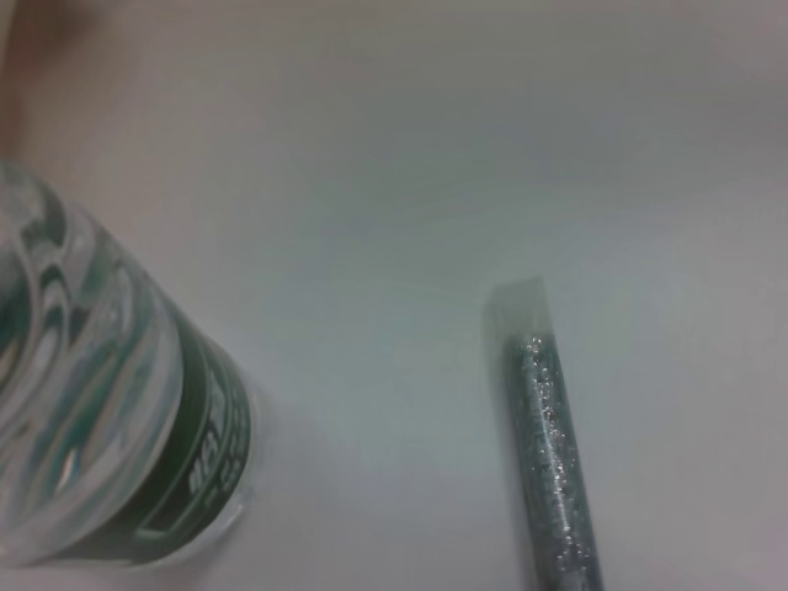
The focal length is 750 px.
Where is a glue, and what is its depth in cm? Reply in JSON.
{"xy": [548, 456], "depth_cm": 19.4}
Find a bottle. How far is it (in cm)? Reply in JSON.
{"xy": [111, 419], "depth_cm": 11.1}
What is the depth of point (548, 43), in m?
0.245
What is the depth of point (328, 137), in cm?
23.9
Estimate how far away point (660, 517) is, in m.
0.196
